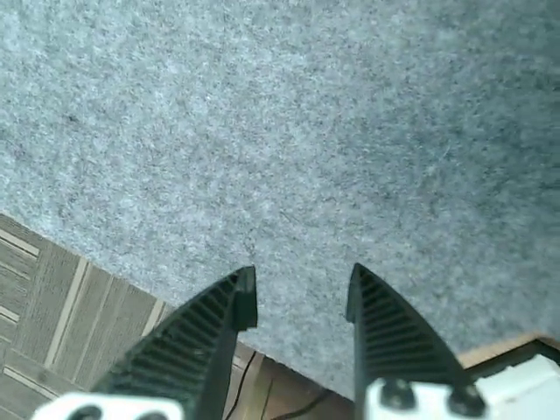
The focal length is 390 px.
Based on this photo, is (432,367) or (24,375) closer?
(432,367)

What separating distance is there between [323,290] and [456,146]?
0.101m

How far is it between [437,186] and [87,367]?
121.7 centimetres

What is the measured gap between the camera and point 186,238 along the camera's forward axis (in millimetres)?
226

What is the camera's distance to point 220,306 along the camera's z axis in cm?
11.2

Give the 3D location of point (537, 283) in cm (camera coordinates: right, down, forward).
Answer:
(12.9, 3.7, 19.8)

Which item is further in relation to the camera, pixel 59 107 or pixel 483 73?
pixel 59 107

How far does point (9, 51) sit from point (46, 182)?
0.239ft

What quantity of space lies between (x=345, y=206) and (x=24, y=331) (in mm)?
1247

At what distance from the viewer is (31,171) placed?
23.0 centimetres

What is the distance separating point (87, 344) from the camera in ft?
3.636

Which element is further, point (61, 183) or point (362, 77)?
point (61, 183)

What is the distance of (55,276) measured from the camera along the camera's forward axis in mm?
1074

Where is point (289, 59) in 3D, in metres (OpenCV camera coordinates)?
(0.005, -0.073, 0.191)

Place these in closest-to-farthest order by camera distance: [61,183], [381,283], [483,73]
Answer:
[381,283] → [483,73] → [61,183]

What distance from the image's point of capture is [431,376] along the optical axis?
3.20 inches

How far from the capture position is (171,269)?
9.20 inches

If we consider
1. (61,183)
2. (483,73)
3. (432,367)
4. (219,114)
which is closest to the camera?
(432,367)

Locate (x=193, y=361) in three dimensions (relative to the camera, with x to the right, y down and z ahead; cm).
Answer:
(-1.9, 3.4, 8.9)

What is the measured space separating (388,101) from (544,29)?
0.230ft

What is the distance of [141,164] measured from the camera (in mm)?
218

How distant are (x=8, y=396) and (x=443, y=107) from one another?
1.522 meters

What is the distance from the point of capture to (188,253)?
22.9 cm
